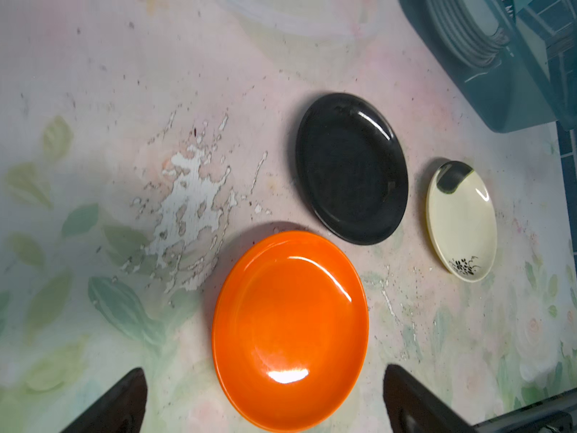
> quick q: the spot at column 463, row 24 farther from cam than the spot at column 352, row 109?
yes
> Estimate the distance from the camera to the spot at column 351, row 269.
237mm
> what's the real distance the spot at column 463, row 24 to the spot at column 71, row 116
467mm
> The spot at column 71, row 116 vs the spot at column 431, row 133: is the first one nearer the camera?
yes
> Which has the larger distance to the camera, the spot at column 359, row 50 or the spot at column 227, row 154?
the spot at column 359, row 50
